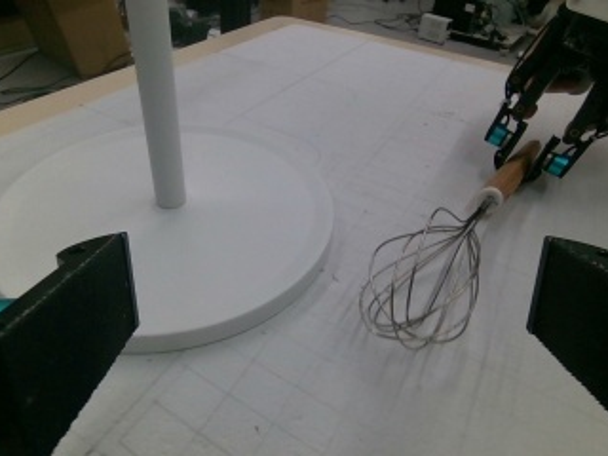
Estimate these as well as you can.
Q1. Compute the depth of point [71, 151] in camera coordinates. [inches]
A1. 11.8

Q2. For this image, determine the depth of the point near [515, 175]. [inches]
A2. 12.0

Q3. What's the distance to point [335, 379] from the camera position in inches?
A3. 7.5

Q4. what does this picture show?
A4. a robot workspace with a wire whisk on a white table, next to a round white base with a pole, and another robotic gripper by the whisk's wooden handle.

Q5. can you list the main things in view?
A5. a whisk, a round white base with a pole, robot grippers, a white table, cardboard boxes

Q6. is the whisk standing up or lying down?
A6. it's lying down on the white table.

